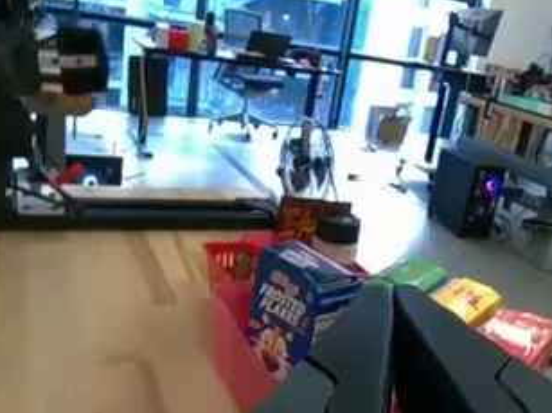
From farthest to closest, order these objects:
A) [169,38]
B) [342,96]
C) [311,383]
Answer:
[342,96]
[169,38]
[311,383]

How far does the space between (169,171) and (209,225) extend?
290.9cm

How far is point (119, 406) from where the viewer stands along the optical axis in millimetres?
444

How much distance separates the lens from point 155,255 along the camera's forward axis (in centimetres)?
71.2

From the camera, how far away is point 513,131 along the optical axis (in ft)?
11.89

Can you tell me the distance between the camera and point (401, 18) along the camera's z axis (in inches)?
205.44

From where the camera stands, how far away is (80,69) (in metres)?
0.56

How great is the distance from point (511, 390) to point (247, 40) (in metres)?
4.38

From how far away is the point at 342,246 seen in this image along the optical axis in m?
0.57

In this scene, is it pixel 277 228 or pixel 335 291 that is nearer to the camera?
pixel 335 291

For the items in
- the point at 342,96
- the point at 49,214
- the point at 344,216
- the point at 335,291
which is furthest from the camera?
the point at 342,96

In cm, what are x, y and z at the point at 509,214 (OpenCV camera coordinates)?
(156.3, 5.3, 376.2)

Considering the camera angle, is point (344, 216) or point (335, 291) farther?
point (344, 216)

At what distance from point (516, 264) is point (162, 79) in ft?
9.23

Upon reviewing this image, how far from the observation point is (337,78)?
514.0 cm

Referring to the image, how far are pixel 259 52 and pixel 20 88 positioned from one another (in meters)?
3.91

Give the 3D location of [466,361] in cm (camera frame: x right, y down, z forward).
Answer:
(2.4, 2.0, 7.1)

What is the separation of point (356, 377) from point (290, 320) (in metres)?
0.35

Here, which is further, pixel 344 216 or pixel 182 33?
pixel 182 33

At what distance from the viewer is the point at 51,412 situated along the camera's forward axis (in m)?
0.43

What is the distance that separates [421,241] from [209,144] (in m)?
1.90

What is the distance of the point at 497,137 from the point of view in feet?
12.22

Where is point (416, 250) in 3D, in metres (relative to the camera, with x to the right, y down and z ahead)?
(0.795, 0.248, 3.241)
